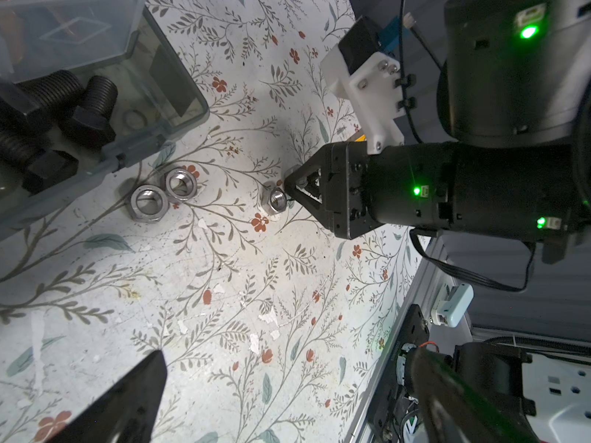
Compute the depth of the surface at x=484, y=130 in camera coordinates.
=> 4.8 inches
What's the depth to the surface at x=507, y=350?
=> 11.7 inches
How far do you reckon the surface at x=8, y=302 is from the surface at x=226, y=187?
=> 5.8 inches
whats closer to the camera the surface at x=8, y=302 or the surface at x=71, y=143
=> the surface at x=8, y=302
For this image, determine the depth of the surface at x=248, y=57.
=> 10.2 inches
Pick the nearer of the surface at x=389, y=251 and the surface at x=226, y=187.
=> the surface at x=226, y=187
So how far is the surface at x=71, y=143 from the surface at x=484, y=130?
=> 9.1 inches
